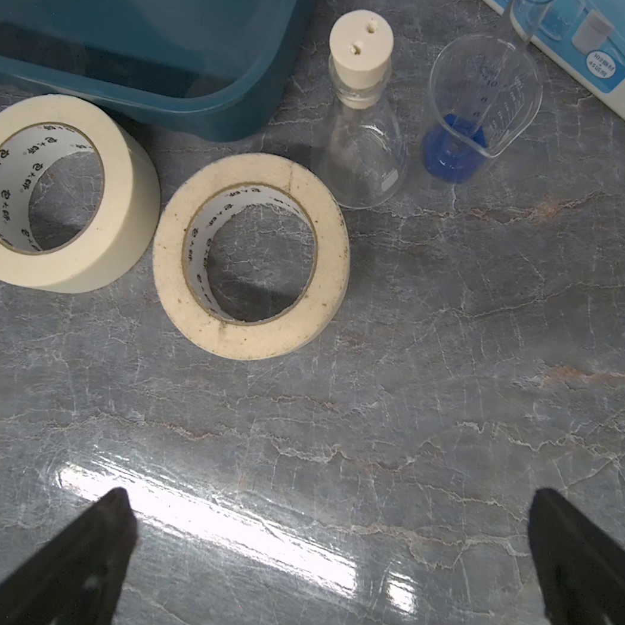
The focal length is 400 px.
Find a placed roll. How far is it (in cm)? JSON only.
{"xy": [244, 180], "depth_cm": 24.6}
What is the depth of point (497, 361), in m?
0.257
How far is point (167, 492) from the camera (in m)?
0.256
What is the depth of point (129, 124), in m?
0.291
